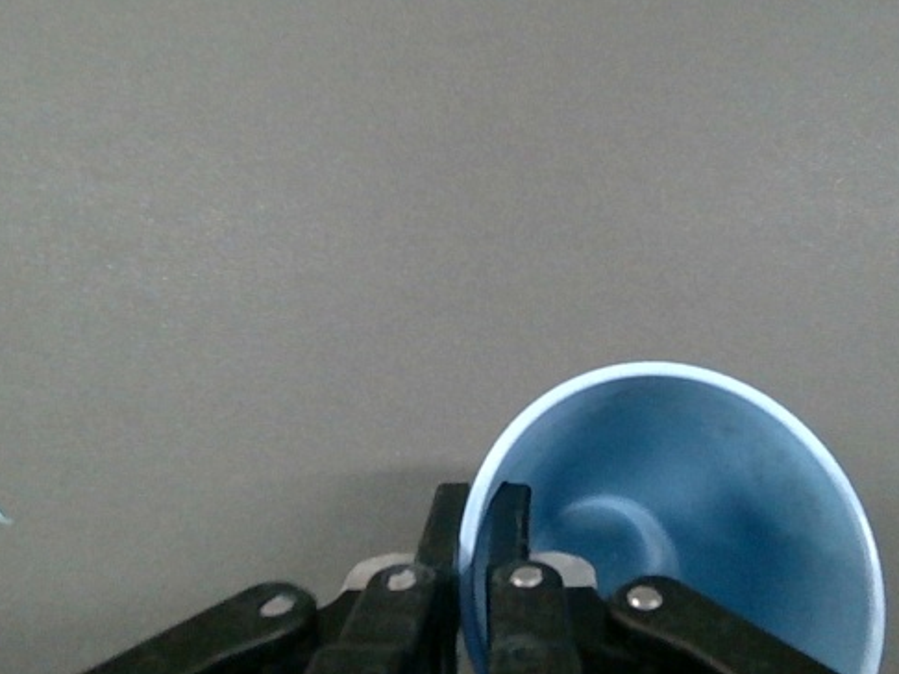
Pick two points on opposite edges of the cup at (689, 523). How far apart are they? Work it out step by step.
Real size ≈ 8.3 cm
Edge pixels: (463, 519), (868, 527)
Apparent size = √((868 − 463)² + (527 − 519)²) = 405 px
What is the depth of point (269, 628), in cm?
10.7
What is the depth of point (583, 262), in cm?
25.0
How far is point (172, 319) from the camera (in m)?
0.231
